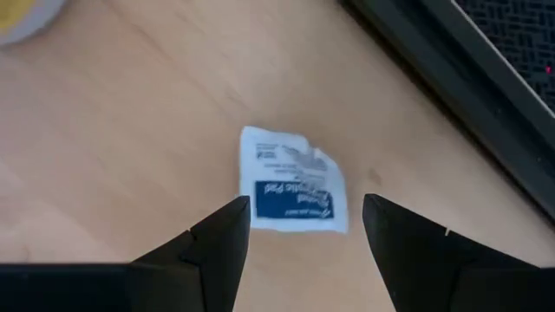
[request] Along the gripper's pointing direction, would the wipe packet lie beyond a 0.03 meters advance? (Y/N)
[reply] N.
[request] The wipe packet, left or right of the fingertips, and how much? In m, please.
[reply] About 0.005 meters to the left.
